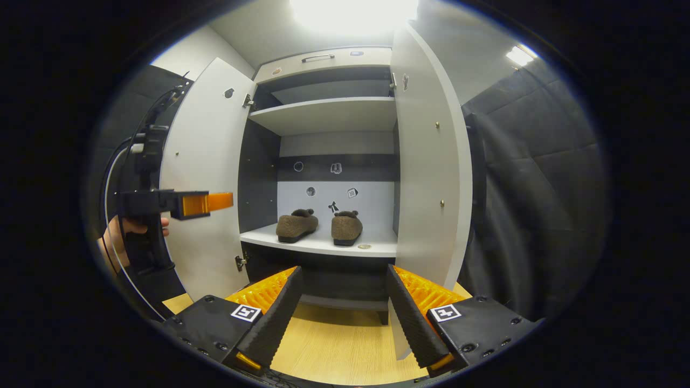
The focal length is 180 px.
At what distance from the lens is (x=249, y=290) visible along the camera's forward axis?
9.1 cm

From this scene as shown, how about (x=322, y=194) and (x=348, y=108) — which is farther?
(x=322, y=194)

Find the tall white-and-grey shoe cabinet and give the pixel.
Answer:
(323, 56)

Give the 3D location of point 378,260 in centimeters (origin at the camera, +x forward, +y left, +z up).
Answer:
(63.6, -12.9, -28.0)

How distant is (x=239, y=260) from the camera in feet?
1.376

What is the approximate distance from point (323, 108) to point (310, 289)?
0.629 m

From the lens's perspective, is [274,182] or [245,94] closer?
[245,94]

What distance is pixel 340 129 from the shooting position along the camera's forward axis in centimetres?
61.2

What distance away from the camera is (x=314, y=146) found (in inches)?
25.89

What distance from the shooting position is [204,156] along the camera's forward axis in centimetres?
30.9

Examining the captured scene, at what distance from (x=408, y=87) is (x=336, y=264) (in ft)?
2.280

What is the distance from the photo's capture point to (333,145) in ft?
2.119

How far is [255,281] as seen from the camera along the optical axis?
1.545 ft

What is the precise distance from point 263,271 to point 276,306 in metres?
0.581

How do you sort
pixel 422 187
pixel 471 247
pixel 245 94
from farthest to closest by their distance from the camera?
pixel 471 247, pixel 245 94, pixel 422 187

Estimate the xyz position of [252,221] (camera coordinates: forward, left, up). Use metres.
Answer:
(0.521, 0.320, -0.088)

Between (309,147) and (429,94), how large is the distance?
1.845ft

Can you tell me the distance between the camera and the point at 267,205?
614 millimetres
